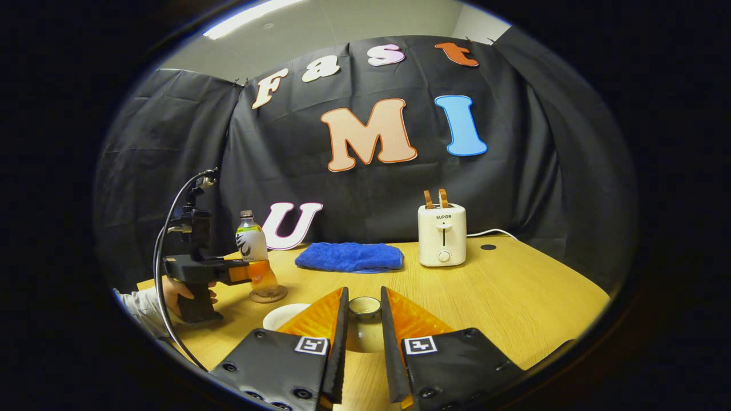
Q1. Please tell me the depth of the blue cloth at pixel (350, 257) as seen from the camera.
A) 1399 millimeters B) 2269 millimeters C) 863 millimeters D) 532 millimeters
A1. D

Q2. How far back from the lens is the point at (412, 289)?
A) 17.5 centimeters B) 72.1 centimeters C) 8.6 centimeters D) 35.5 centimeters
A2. D

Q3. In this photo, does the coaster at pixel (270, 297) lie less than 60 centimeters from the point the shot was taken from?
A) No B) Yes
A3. B

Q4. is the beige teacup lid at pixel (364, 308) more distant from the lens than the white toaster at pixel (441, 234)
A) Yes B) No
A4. B

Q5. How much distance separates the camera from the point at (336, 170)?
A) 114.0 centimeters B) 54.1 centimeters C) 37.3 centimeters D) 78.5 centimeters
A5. D

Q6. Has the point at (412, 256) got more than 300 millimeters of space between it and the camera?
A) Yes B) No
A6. A

